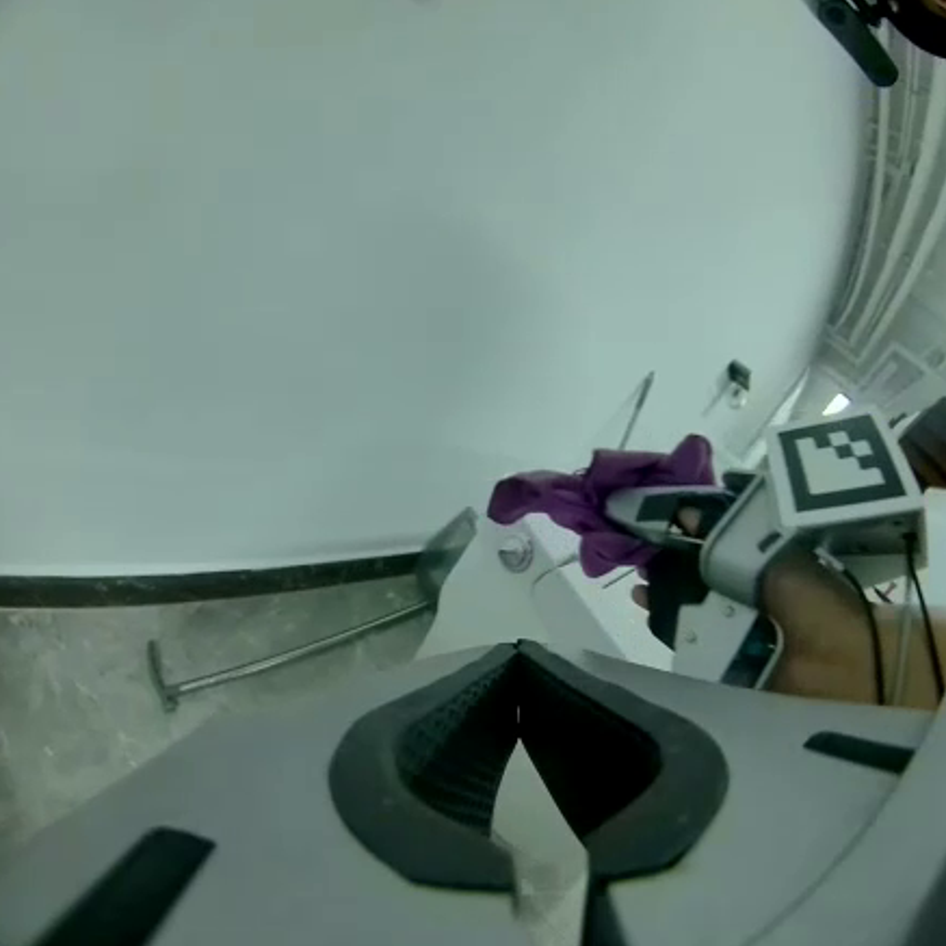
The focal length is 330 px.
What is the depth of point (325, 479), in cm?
52.3
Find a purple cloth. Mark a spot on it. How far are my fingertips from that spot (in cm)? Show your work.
Where the fingertips would meet: at (532, 630), depth ≈ 11.0 cm
Purple cloth: at (574, 501), depth ≈ 24.7 cm
Ahead = object depth − fingertip depth = 24.7 − 11.0 = 13.7 cm
Right of the fingertips ≈ 4.2 cm
Down from the fingertips ≈ -3.7 cm
Straight-line distance = √(ahead² + right² + down²) = √(13.7² + 4.2² + (-3.7)²) = 14.8 cm
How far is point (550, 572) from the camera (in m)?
0.352
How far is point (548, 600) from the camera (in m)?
0.355
